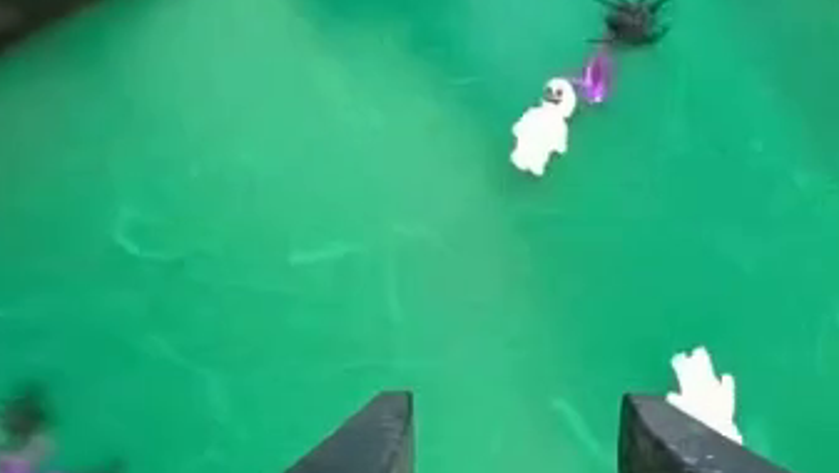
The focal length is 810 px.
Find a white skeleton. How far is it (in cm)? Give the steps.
Pixel: (543, 123)
Edges: (517, 165), (574, 95)
Size in pixels = sqrt((574 - 517)**2 + (165 - 95)**2) = 90 px
Actual size ~ 3.4 cm
Distance from the camera = focal length * actual size / size in pixels = 810 * 3.4 / 90 = 30.6 cm
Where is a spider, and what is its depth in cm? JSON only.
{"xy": [638, 28], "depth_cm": 30.4}
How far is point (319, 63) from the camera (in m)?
0.356
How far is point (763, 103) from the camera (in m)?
0.280
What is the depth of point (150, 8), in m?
0.410
